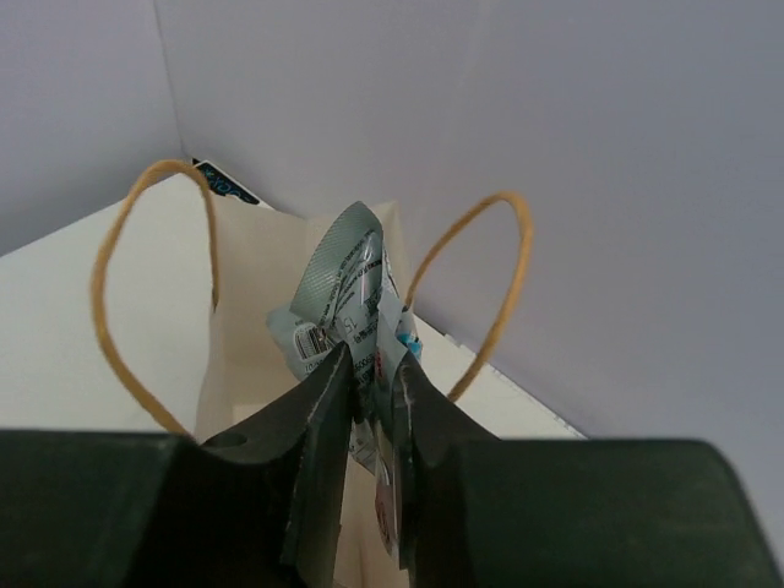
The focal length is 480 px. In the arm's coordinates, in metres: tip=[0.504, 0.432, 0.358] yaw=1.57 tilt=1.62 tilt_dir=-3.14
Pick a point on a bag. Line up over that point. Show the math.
Bag: pixel (262, 248)
Where the gripper would land: (372, 354)
Gap right in the image ≈ -0.058 m
Gap up in the image ≈ 0.122 m
Image right, in the arm's axes = (cos(yaw), sin(yaw)) = (cos(1.57), sin(1.57)) = (0.001, 1.000)
Image up, in the arm's axes = (-sin(yaw), cos(yaw)) = (-1.000, 0.001)
Move = gap right × image right + gap up × image up = -0.058 × (0.001, 1.000) + 0.122 × (-1.000, 0.001) = (-0.122, -0.058) m
Goal = tip + move = (0.504, 0.432) + (-0.122, -0.058) = (0.382, 0.374) m
Length of the move = √((-0.122)² + (-0.058)²) = 0.135 m
Lined up before moving (within 0.02 m)? 0.135 ≥ 0.02, so no
